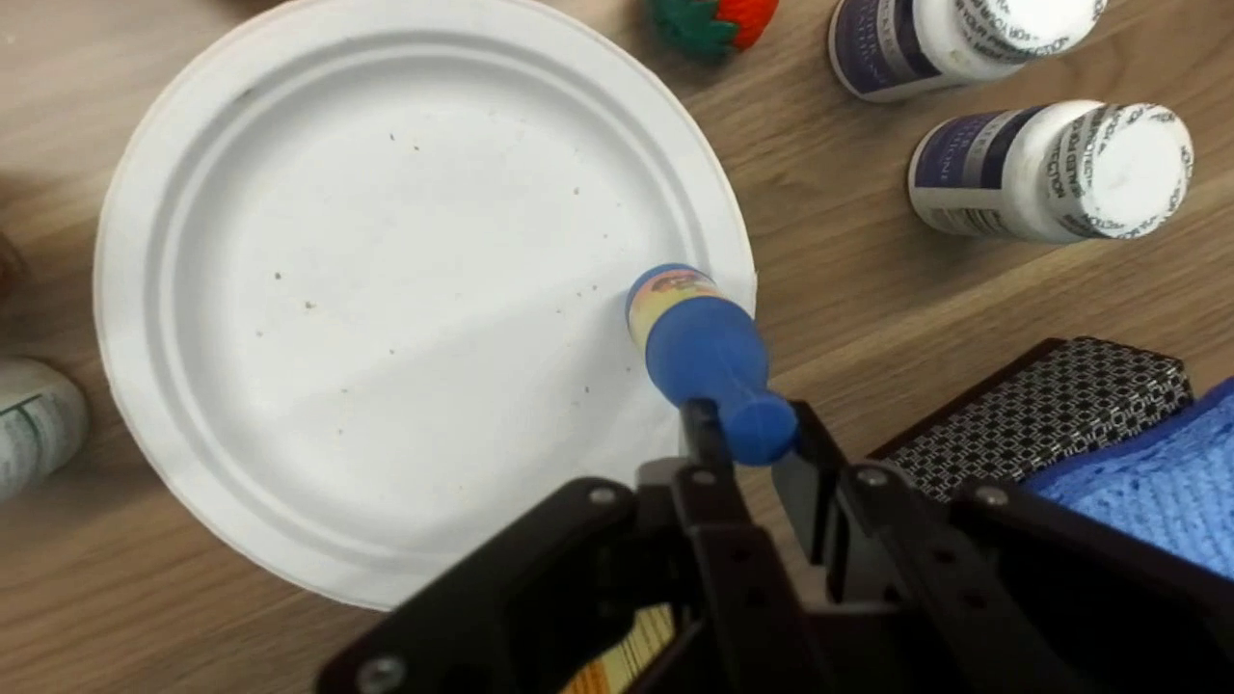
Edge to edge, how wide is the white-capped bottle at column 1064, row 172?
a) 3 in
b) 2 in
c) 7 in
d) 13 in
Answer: b) 2 in
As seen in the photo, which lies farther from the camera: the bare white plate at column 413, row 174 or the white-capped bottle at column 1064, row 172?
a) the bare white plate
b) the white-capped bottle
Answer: a) the bare white plate
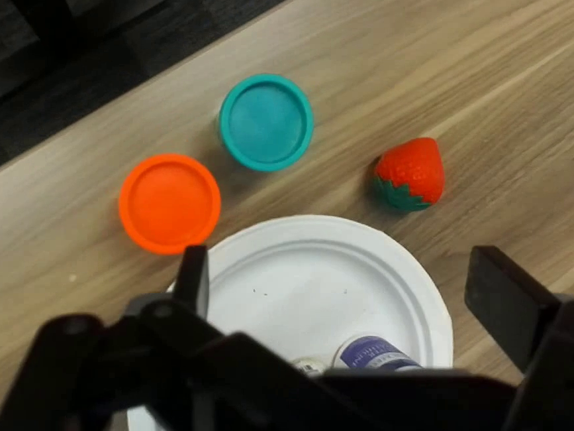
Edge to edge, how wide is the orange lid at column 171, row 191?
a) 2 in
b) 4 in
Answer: a) 2 in
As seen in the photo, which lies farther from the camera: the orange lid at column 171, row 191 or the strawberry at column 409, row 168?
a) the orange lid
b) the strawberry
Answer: b) the strawberry
